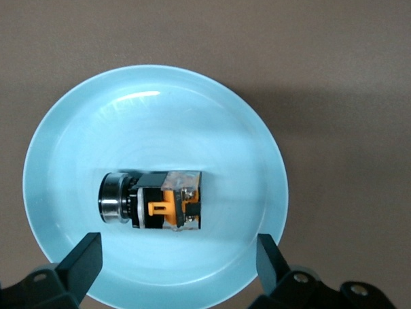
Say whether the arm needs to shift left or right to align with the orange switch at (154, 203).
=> left
